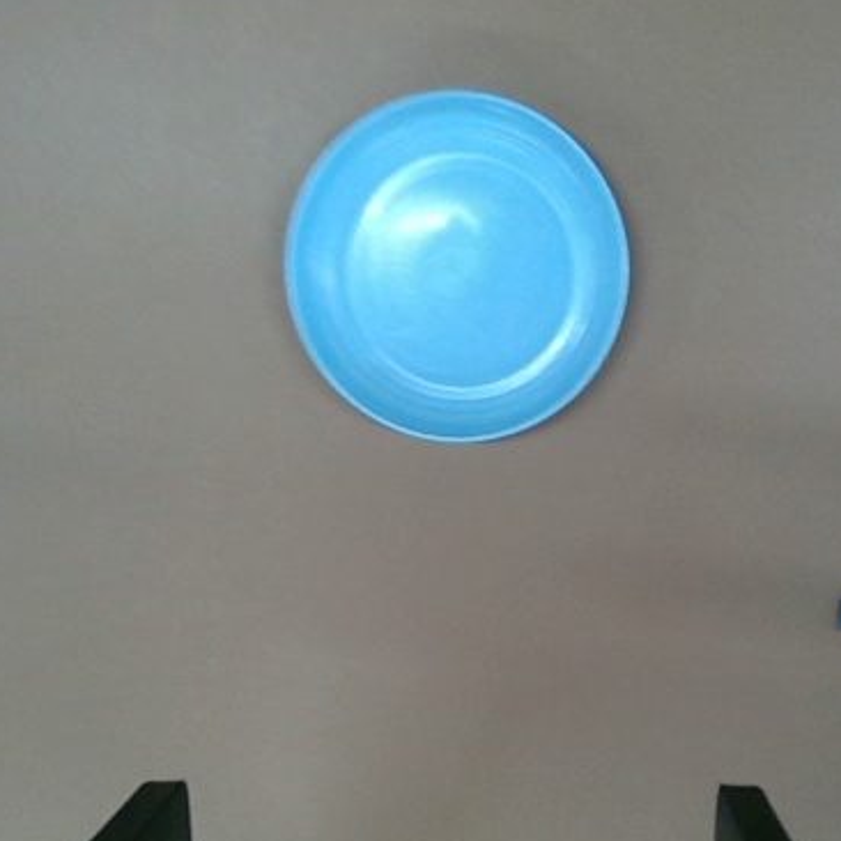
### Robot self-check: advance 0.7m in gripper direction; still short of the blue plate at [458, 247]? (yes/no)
No

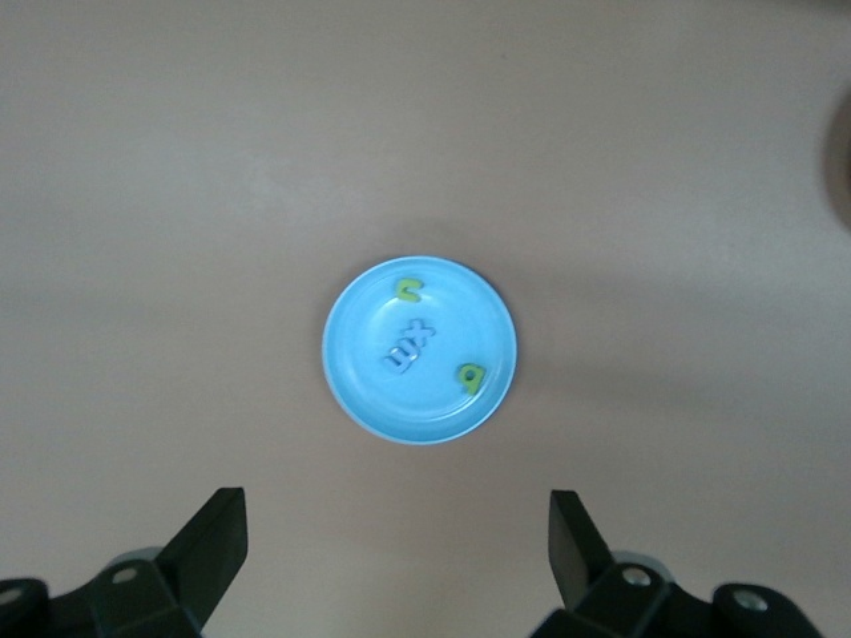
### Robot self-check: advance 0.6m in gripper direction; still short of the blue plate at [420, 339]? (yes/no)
No

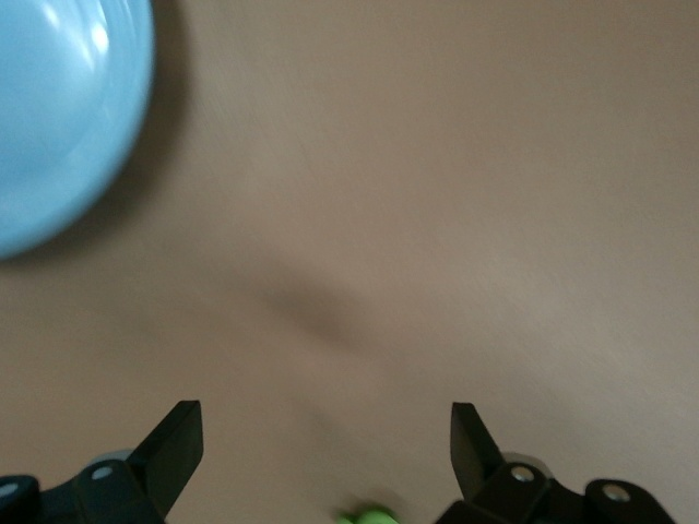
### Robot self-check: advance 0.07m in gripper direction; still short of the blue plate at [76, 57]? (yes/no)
No

